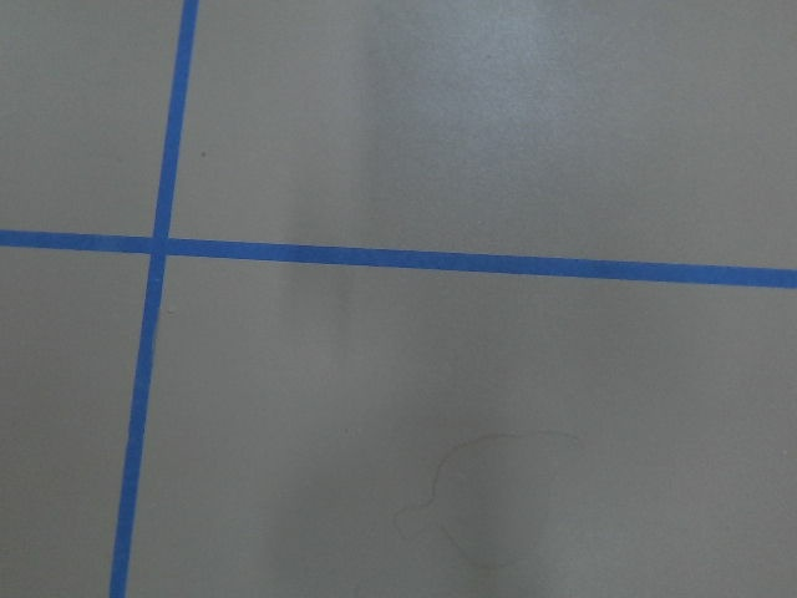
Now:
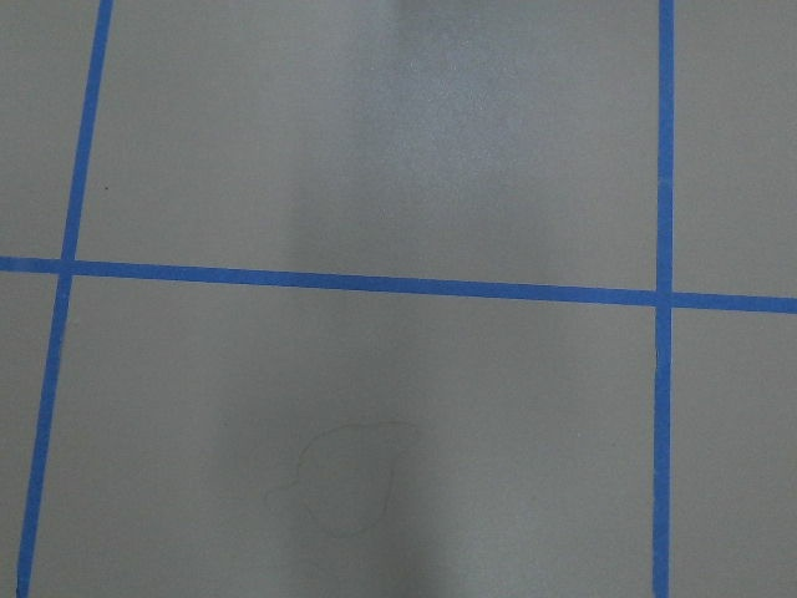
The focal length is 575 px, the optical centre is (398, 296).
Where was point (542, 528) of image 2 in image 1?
[739, 565]
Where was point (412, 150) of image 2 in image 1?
[565, 102]
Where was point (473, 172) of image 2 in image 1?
[642, 127]
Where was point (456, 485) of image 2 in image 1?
[628, 509]
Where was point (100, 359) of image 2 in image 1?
[199, 352]
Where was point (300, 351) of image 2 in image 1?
[433, 345]
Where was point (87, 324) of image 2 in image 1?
[184, 312]
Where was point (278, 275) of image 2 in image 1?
[404, 255]
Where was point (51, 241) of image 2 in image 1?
[142, 216]
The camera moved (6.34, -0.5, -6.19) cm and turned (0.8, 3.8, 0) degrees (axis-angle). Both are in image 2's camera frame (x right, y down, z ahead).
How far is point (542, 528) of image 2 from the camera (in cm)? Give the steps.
Match in image 1: (739, 565)
Lens distortion: small
Corrected for the turn = (739, 565) rotated by (-0.8, -3.8, 0) degrees = (691, 565)
Disparity in x = 691 - 542 = 149 px
Pixels from centre = 691 - 398 = 293 px
Depth = (focal length · move right - pixels from centre · move ahead) / disparity = (575 · 6.34 - 293 · (-6.19)) / 149 = (3645.5 - (-1813.67)) / 149 = 5459.17 / 149 = 36.6 cm
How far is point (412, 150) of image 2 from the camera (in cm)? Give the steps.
Match in image 1: (565, 102)
Lens distortion: small
Corrected for the turn = (565, 102) rotated by (-0.8, -3.8, 0) degrees = (524, 114)
Disparity in x = 524 - 412 = 112 px
Pixels from centre = 524 - 398 = 126 px
Depth = (focal length · move right - pixels from centre · move ahead) / disparity = (575 · 6.34 - 126 · (-6.19)) / 112 = (3645.5 - (-779.94)) / 112 = 4425.44 / 112 = 39.5 cm
